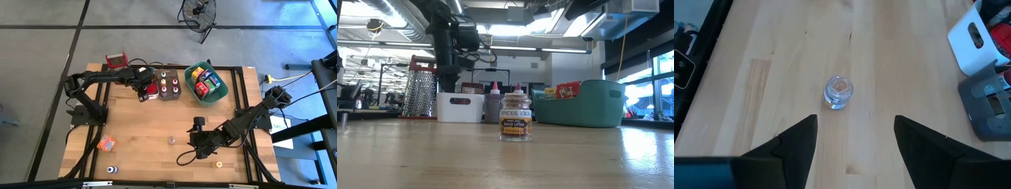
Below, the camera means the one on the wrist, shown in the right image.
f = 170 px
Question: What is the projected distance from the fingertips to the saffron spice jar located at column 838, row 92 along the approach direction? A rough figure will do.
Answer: ~13 cm

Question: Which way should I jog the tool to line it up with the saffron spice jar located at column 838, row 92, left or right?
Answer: Left

